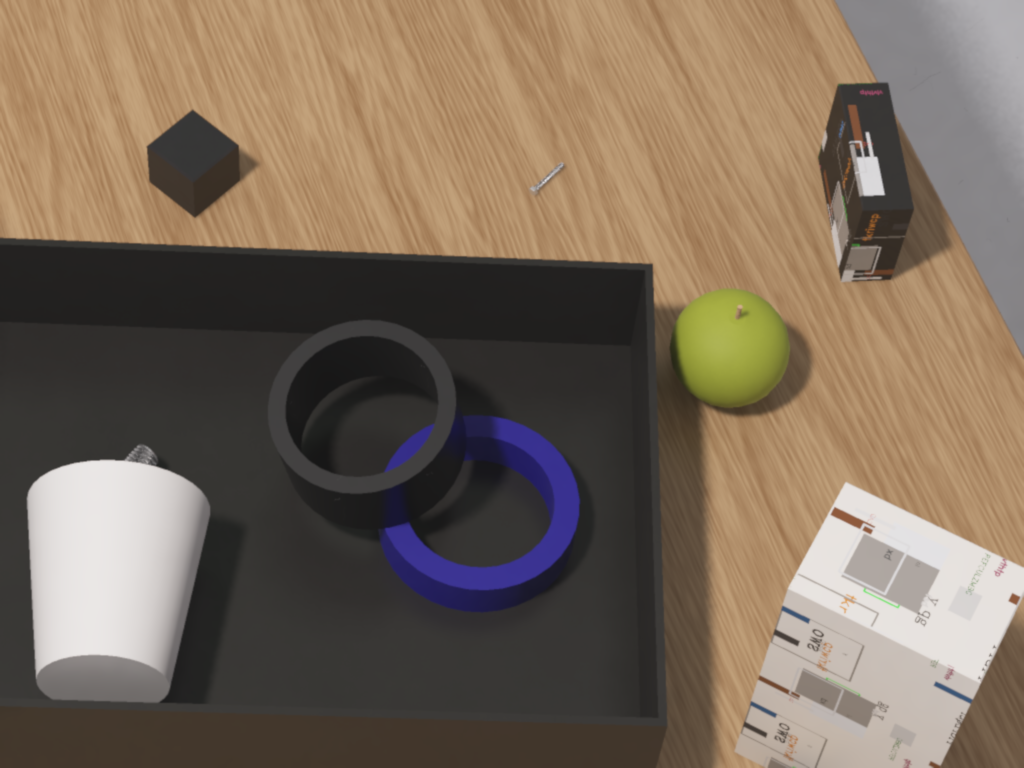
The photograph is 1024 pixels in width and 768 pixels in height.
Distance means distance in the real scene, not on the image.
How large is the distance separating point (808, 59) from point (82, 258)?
0.450 meters

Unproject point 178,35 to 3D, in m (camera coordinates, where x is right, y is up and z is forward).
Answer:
(-0.190, 0.199, 1.548)

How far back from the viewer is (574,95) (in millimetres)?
1544

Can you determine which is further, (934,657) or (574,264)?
(574,264)

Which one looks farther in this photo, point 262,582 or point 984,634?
point 262,582

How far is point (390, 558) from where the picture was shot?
4.486 ft

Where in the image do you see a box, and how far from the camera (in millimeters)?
(878, 643), 1185 millimeters

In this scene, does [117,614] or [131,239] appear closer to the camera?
[117,614]

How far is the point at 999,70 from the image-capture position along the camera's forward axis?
245.7cm

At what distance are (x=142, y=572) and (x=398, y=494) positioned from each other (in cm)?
13.3

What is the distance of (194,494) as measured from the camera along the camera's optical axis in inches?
51.59

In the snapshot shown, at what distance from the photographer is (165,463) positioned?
1.395 metres

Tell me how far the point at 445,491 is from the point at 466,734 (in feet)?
0.474

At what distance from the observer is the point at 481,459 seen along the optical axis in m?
1.408

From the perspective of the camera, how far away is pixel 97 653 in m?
1.252

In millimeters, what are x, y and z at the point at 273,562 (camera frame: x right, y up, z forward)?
(-120, -90, 1369)

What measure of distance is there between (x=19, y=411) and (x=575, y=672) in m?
0.320

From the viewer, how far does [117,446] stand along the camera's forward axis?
1398 mm
